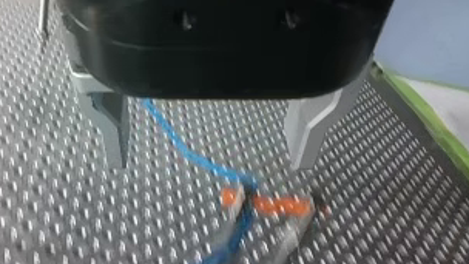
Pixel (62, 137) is 0 millimetres above the table.
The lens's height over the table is 271 millimetres.
